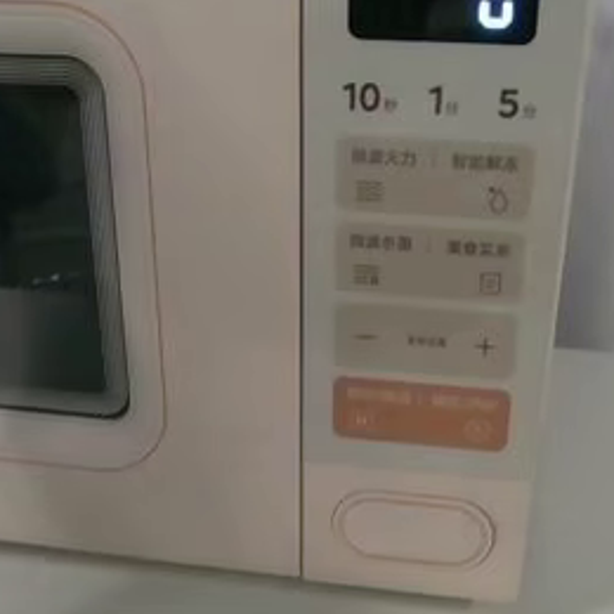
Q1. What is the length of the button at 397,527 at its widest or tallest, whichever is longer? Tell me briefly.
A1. The physical length of the button at 397,527 comes to roughly 2.2 inches.

